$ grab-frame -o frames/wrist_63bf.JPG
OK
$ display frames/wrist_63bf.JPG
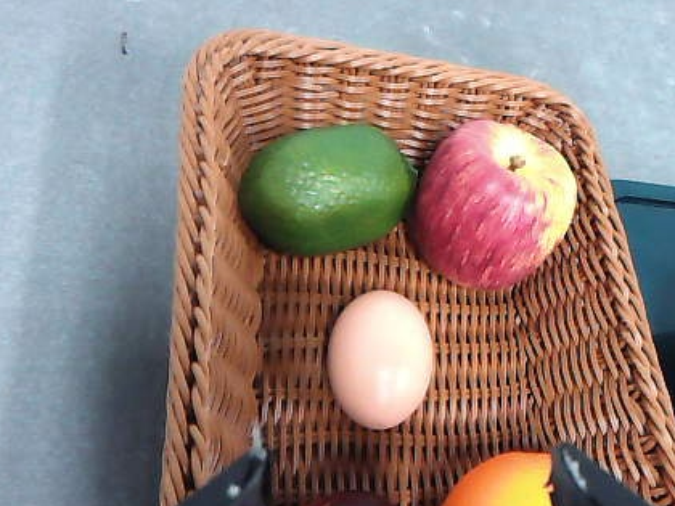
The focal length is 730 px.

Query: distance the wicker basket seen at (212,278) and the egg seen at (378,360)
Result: around 0.071 meters
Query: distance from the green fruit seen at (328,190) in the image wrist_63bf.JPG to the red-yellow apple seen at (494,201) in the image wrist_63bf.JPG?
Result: around 0.070 meters
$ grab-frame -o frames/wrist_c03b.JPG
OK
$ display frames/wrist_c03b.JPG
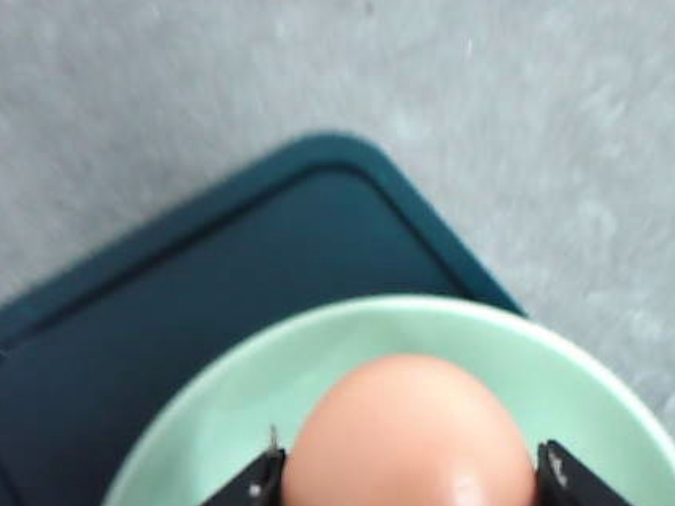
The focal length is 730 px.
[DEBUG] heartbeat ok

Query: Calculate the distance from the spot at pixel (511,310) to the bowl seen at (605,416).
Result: around 0.071 meters
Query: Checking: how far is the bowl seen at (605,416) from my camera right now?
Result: around 0.173 meters
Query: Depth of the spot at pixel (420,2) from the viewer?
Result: around 0.310 meters
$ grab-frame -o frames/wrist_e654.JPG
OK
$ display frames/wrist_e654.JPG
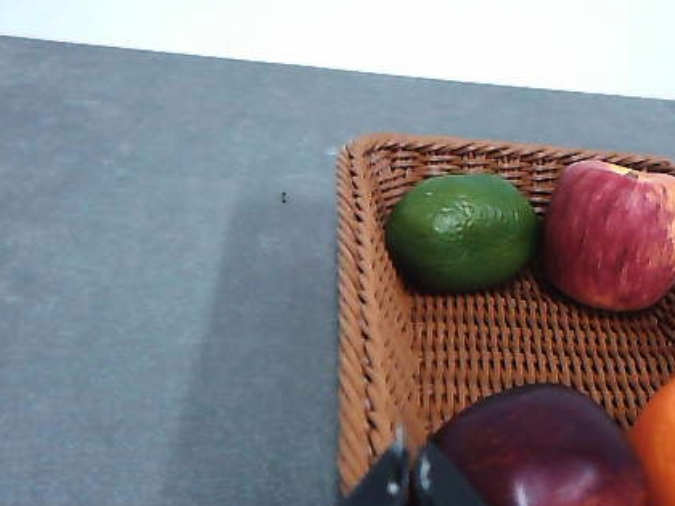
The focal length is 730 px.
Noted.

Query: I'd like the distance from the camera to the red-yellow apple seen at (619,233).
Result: around 0.323 meters
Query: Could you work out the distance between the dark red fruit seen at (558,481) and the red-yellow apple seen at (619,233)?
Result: around 0.168 meters
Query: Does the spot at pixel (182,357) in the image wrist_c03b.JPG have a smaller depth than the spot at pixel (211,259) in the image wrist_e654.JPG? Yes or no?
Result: yes
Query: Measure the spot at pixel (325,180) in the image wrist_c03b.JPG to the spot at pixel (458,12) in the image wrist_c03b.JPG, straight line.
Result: around 0.101 meters
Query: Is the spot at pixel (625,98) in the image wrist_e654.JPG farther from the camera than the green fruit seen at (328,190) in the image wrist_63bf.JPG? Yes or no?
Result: yes
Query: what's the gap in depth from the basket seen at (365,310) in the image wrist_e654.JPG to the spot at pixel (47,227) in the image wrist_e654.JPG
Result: around 0.168 meters
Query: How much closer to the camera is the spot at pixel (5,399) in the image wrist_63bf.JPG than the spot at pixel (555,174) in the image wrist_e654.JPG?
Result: 0.103 meters
